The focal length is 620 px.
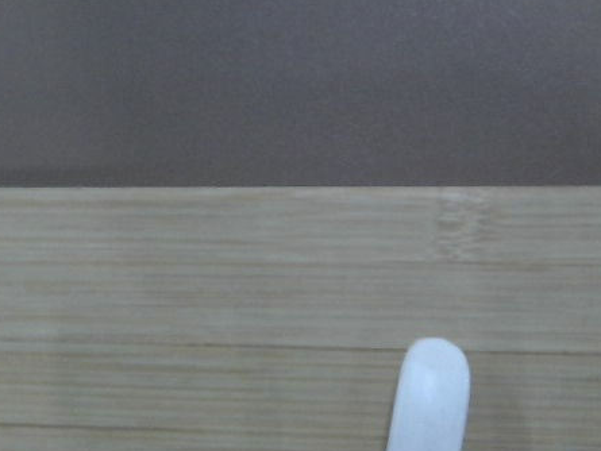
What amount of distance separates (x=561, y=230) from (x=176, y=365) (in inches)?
4.15

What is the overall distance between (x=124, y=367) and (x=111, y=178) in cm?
5.5

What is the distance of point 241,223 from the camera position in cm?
16.6

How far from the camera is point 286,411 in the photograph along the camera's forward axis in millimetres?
162

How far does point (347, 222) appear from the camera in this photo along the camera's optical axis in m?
0.161

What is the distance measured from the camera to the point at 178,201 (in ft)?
0.553

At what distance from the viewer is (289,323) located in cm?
16.3

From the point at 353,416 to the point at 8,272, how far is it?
10.0 centimetres

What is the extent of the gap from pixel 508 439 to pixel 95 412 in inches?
4.25

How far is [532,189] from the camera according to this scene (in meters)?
0.154

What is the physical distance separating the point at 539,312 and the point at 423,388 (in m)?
0.036

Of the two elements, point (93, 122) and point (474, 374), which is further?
point (93, 122)

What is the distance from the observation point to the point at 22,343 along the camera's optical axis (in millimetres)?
174

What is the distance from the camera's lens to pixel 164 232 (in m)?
0.169

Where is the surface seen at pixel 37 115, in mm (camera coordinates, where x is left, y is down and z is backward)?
(77, -32, -191)

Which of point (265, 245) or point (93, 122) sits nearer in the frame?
point (265, 245)

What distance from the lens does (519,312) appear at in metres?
0.154

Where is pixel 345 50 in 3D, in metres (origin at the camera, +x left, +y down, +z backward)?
(-0.013, -0.050, -0.177)

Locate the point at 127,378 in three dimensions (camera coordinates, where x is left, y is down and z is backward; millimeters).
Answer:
(45, 41, -169)

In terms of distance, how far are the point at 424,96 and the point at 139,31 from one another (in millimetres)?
85

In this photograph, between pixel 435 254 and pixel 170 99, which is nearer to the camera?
pixel 435 254
